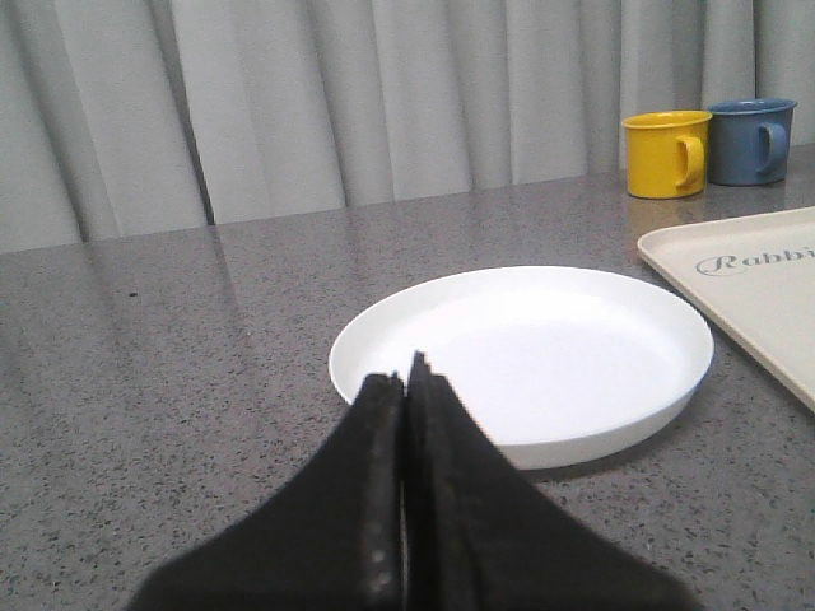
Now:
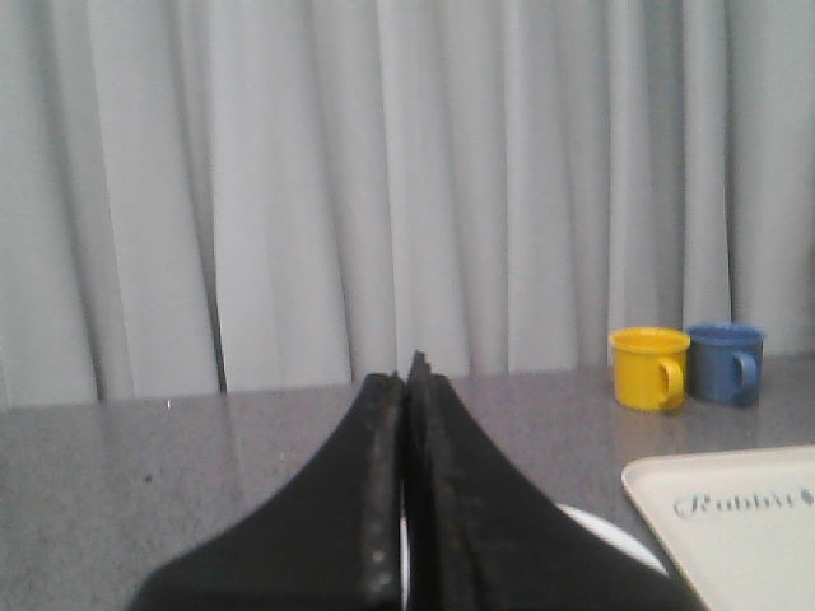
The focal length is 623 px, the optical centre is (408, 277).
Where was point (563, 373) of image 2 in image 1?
[571, 179]
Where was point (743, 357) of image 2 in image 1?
[771, 126]
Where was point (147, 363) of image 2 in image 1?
[125, 197]
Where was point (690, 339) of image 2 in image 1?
[712, 113]
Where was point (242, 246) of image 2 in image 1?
[209, 56]
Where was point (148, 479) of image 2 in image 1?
[133, 296]
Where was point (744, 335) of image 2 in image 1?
[772, 105]
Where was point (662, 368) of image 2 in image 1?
[681, 144]
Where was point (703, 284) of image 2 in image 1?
[726, 67]
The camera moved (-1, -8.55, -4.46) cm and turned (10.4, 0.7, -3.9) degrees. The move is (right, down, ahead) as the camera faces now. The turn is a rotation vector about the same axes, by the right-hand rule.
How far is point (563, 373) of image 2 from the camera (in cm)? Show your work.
Match in image 1: (571, 179)
Lens distortion: small
With the camera's turn undone = (571, 179) rotated by (-10.4, -0.7, 3.9) degrees = (564, 304)
Disparity in y = 304 − 373 = -69 px
Pixels from centre = 304 − 277 = 27 px
Depth = (focal length × move down − pixels from centre × move ahead) / disparity = (623 × (-8.55) − 27 × (-4.46)) / (-69) = (-5326.65 − (-120.42)) / (-69) = -5206.23 / (-69) = 75.5 cm
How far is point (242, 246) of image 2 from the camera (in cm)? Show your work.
Match in image 1: (209, 56)
Lens distortion: small
With the camera's turn undone = (209, 56) rotated by (-10.4, -0.7, 3.9) degrees = (221, 164)
Disparity in y = 164 − 246 = -82 px
Pixels from centre = 164 − 277 = -113 px
Depth = (focal length × move down − pixels from centre × move ahead) / disparity = (623 × (-8.55) − (-113) × (-4.46)) / (-82) = (-5326.65 − 503.98) / (-82) = -5830.63 / (-82) = 71.1 cm
